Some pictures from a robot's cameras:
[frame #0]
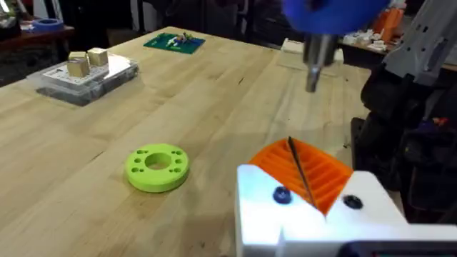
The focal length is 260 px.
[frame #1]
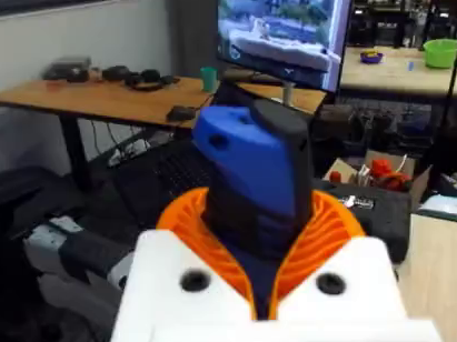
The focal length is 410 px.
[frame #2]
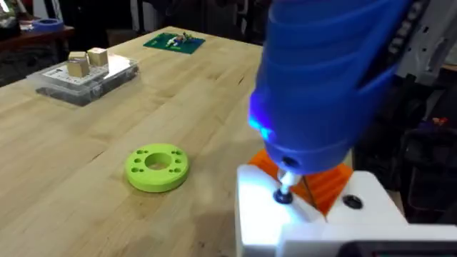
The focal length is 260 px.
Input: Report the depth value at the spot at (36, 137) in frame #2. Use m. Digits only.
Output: 0.427
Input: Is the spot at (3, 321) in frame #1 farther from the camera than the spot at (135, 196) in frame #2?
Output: yes
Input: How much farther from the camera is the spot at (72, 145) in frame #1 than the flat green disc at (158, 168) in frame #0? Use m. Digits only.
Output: 1.944
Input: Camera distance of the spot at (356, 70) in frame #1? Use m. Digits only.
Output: 2.113
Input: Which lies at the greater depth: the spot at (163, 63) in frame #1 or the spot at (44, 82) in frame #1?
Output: spot at (163, 63) in frame #1
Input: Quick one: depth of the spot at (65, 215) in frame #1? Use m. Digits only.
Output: 0.606
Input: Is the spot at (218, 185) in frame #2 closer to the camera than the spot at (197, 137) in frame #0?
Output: yes
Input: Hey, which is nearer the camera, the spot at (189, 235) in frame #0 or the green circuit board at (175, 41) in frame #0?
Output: spot at (189, 235) in frame #0
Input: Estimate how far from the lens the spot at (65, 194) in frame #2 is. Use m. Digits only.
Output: 0.340
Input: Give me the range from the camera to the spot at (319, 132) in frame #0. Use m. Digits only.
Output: 0.520
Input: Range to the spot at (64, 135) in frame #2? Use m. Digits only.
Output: 0.437
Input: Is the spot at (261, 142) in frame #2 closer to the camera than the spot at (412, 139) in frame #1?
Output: yes
